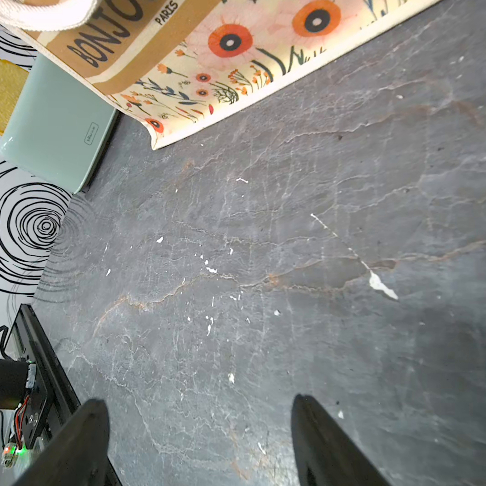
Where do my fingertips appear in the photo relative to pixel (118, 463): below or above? above
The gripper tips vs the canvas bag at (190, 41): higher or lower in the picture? lower
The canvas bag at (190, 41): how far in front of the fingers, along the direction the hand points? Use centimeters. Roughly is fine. 21
